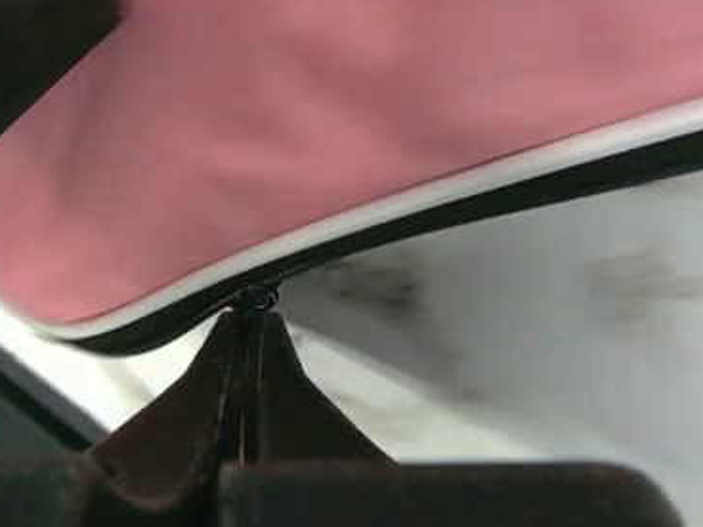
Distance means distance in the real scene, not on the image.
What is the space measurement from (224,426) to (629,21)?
2.43 inches

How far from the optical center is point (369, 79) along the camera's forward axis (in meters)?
0.087

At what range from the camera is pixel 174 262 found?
11.5cm

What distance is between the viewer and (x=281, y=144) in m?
0.097

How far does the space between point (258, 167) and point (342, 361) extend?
0.215 ft

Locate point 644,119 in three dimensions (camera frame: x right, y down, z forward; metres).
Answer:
(0.028, -0.014, 0.075)

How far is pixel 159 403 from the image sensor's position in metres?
0.097

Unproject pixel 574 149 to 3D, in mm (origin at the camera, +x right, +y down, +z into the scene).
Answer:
(23, -12, 79)

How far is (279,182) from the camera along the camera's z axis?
0.100 meters

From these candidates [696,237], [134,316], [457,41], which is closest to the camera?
[457,41]

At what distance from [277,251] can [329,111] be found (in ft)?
0.074

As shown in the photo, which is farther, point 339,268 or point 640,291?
point 339,268

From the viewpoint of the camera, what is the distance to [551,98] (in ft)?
0.257

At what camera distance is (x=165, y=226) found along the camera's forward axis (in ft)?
0.372

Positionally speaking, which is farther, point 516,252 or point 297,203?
point 516,252

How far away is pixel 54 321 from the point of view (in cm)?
13.7

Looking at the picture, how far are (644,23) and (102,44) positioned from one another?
0.246 ft

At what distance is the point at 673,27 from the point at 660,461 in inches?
3.27

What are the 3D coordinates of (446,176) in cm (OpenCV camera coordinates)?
(1.1, -1.0, 8.7)

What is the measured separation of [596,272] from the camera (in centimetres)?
11.7

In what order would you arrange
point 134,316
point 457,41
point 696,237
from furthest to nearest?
point 134,316 → point 696,237 → point 457,41

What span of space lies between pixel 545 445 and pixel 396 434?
0.032 m
